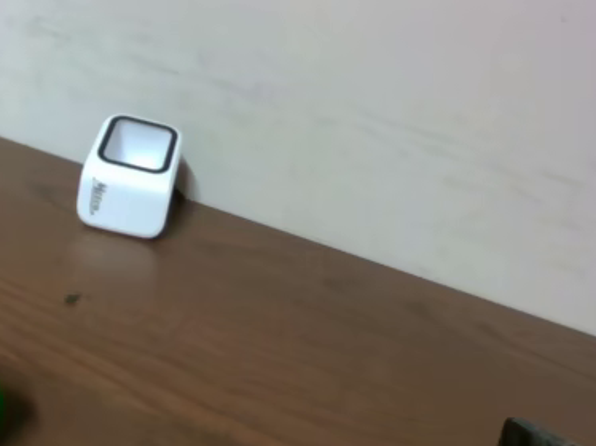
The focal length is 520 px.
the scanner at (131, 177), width Approx. 0.085 meters
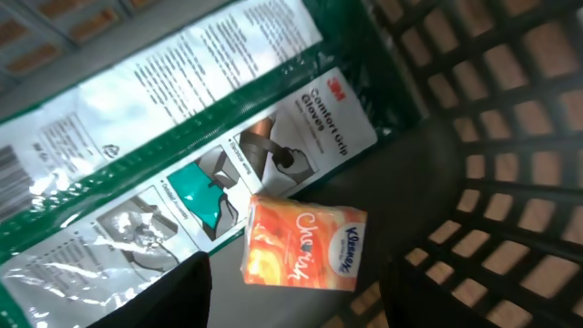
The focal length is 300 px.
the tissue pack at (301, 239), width Approx. 0.051 meters
